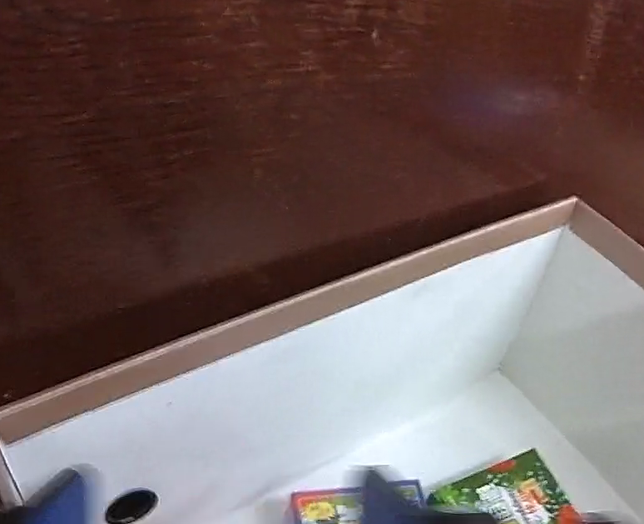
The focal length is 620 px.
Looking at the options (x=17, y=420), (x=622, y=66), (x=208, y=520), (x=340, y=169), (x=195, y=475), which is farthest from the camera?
(x=622, y=66)

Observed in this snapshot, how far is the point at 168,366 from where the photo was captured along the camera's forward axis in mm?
172

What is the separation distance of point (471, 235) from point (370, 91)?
0.08 meters

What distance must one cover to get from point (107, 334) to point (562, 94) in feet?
0.66

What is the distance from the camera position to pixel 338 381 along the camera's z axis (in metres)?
0.23

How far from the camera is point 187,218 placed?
167 millimetres

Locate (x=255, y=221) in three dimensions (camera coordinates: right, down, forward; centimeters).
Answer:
(-1.9, -1.2, 18.3)

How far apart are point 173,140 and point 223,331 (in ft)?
0.19

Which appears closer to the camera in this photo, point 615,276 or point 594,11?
point 594,11

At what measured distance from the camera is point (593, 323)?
0.926 ft

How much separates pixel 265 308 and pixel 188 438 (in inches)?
2.08

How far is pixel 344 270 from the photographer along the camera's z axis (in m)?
0.22

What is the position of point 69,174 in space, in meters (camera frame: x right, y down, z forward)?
(-0.059, -0.022, 0.138)

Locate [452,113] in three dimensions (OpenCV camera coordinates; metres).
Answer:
(0.045, -0.051, 0.207)

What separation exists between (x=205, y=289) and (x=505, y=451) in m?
0.20

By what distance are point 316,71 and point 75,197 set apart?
72 mm

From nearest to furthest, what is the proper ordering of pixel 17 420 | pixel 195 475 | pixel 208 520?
pixel 17 420
pixel 195 475
pixel 208 520

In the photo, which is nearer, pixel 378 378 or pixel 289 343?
pixel 289 343

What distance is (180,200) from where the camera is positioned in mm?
162

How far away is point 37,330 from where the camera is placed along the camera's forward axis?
0.508 ft

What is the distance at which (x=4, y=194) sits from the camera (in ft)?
0.43

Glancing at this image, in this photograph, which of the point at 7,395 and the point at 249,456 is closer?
the point at 7,395

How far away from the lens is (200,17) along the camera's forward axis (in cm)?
13.7
